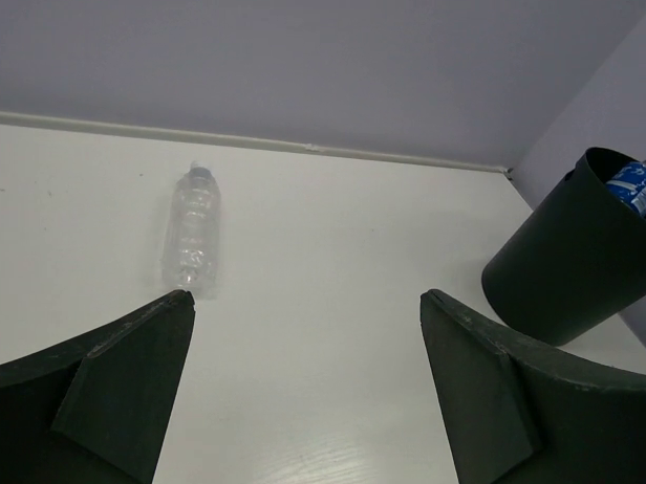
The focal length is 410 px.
Taking depth into account, the spot at pixel (196, 248) and the spot at pixel (116, 14) are 35 cm apart.
Relative to the spot at pixel (196, 248), the spot at pixel (278, 229) is further back by 13 cm.
Between the spot at pixel (220, 369) and the spot at pixel (41, 92), the object deeper in the scene is the spot at pixel (41, 92).
The photo places the spot at pixel (513, 295) at a depth of 61 cm.
Seen from the camera, the spot at pixel (116, 14) lies at a depth of 55 cm.
